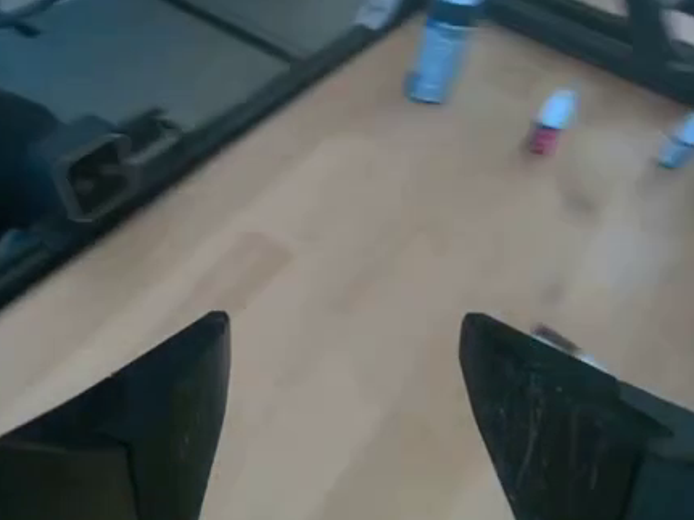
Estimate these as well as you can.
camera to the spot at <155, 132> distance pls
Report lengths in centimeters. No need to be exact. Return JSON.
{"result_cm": 31}
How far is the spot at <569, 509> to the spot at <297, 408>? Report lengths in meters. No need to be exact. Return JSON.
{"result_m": 0.19}
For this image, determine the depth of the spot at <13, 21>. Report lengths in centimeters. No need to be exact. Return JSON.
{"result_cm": 182}
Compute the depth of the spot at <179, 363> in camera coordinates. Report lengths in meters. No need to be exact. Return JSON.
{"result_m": 0.08}
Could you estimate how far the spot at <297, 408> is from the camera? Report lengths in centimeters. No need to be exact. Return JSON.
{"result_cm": 25}
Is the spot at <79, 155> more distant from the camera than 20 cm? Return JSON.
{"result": true}
